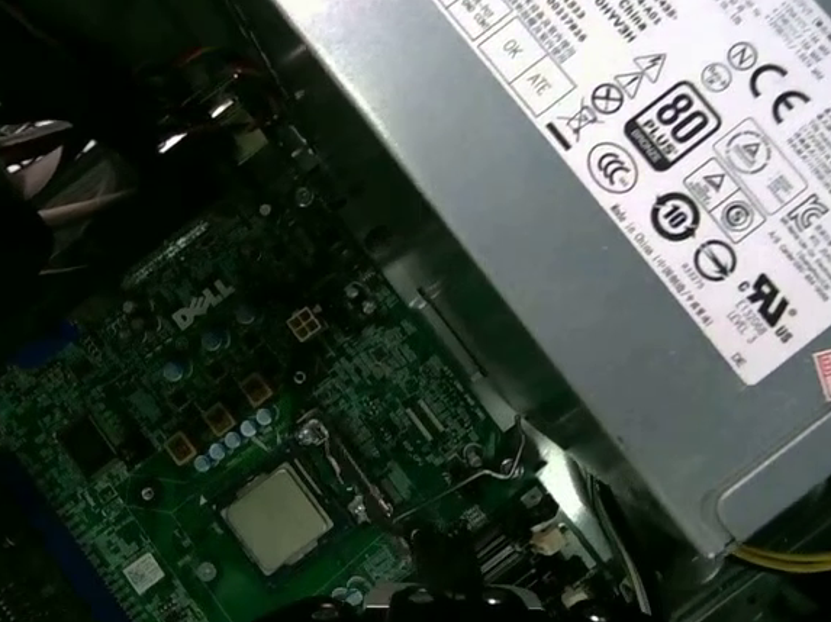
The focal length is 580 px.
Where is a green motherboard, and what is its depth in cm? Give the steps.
Position in the image: (250, 411)
Endpoints: (89, 556), (417, 316)
Apparent size = sqrt((417 - 89)**2 + (556 - 316)**2) = 406 px
Actual size ~ 15.9 cm
Distance from the camera = focal length * actual size / apparent size = 580 * 15.9 / 406 = 22.7 cm
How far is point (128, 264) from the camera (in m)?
0.178
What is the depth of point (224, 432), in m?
0.216
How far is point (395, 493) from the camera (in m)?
0.220
